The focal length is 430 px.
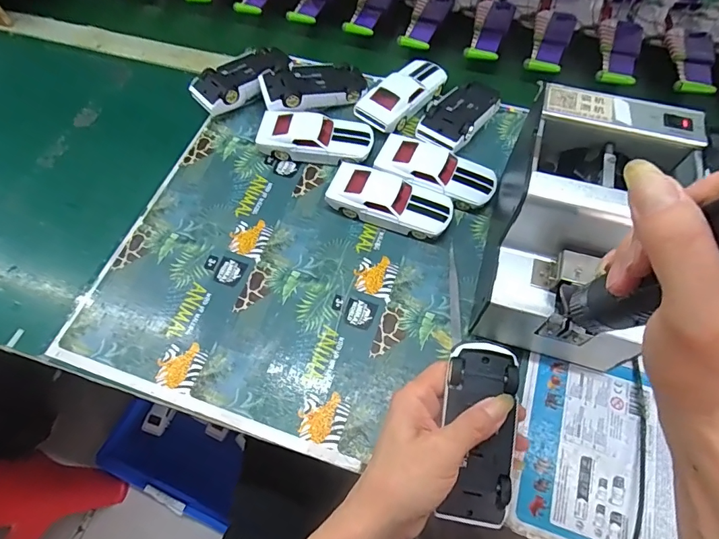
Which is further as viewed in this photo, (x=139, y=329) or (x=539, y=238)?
(x=139, y=329)

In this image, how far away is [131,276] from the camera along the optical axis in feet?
1.440

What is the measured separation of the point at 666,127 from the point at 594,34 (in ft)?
1.086

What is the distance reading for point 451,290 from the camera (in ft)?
1.384

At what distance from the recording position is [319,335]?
15.91 inches

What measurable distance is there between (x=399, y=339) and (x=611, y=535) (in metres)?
0.221

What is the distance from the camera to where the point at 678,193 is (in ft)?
0.525

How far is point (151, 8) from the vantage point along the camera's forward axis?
0.628 m

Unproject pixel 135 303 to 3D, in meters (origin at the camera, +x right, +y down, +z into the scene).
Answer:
(-0.222, 0.034, 0.425)

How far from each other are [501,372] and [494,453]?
0.057 meters

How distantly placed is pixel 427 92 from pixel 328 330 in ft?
1.031

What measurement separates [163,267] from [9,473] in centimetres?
61.6

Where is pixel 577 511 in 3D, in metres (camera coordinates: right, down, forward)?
(0.171, 0.191, 0.334)

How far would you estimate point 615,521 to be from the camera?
1.085 feet

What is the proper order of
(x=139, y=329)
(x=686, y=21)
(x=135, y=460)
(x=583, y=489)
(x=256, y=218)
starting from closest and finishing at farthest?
(x=583, y=489) < (x=139, y=329) < (x=256, y=218) < (x=686, y=21) < (x=135, y=460)

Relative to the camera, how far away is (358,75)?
1.754 feet

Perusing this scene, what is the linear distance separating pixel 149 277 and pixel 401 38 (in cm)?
42.3

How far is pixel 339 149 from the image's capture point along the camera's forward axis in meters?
0.479

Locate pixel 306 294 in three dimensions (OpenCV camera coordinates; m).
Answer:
(-0.052, 0.025, 0.424)

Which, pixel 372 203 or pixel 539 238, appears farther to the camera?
pixel 372 203

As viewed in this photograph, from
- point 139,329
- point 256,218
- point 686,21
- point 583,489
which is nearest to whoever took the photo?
point 583,489

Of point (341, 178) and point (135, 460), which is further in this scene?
point (135, 460)

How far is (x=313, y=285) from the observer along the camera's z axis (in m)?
0.428
